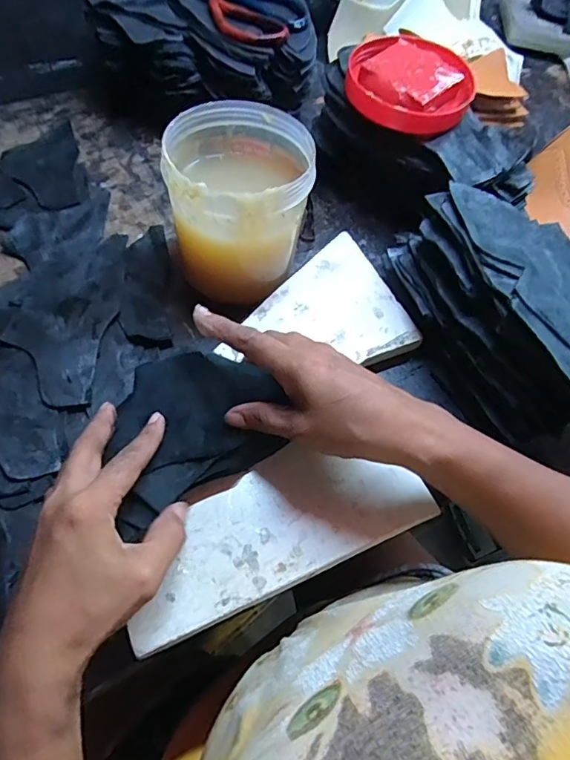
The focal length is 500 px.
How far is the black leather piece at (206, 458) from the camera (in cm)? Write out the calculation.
Endpoints: (117, 515), (286, 402)
Physical size ≈ 14.1 cm
Size in the image = √((286 − 117)² + (515 − 402)²) = 203 px
Distance = focal length × physical size / size in the image = 500 × 14.1 / 203 = 34.7 cm
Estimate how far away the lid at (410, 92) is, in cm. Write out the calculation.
Endpoints: (344, 86), (475, 86)
Physical size ≈ 12.4 cm
Size in the image = 475 − 344 = 131 px
Distance = focal length × physical size / size in the image = 500 × 12.4 / 131 = 47.3 cm
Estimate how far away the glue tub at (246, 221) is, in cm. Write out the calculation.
Endpoints: (237, 101), (237, 305)
Physical size ≈ 18.0 cm
Size in the image = 305 − 101 = 204 px
Distance = focal length × physical size / size in the image = 500 × 18.0 / 204 = 44.1 cm
